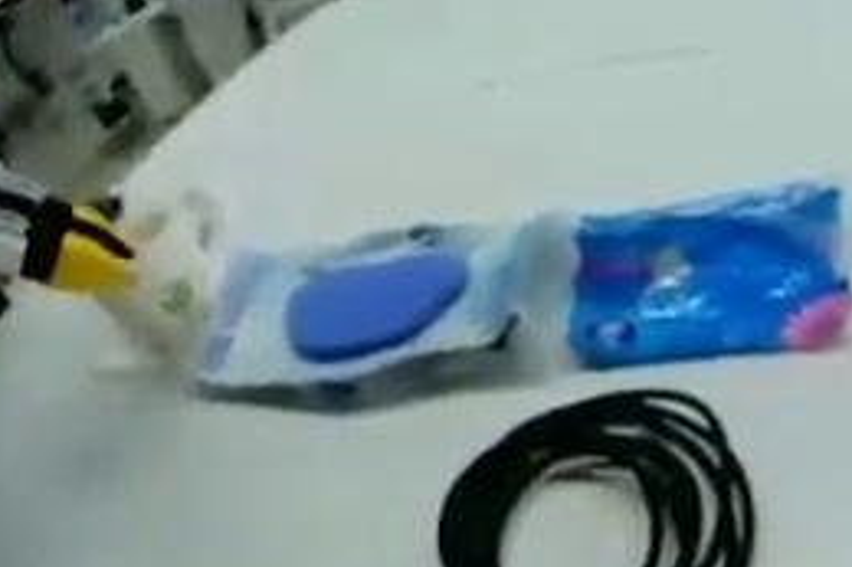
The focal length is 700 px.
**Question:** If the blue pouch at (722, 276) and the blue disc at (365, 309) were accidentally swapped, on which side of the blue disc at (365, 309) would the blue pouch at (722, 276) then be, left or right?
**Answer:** Left

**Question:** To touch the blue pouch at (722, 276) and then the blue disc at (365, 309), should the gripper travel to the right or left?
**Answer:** Left

